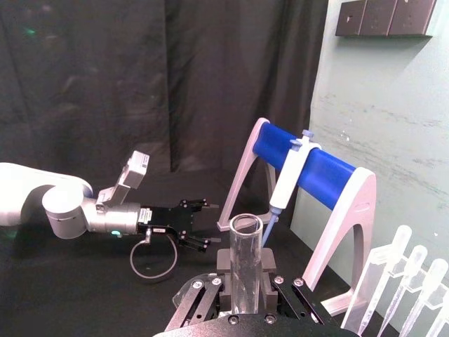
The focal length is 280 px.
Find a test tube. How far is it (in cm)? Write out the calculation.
Pixel: (245, 241)
Edges: (230, 264), (262, 264)
Apparent size = 262 - 230 = 32 px
Actual size ≈ 1.6 cm
Depth = focal length · actual size / apparent size = 280 · 1.6 / 32 = 14.0 cm
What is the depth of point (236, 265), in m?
0.14
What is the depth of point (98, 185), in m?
0.83
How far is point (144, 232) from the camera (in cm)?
49.4
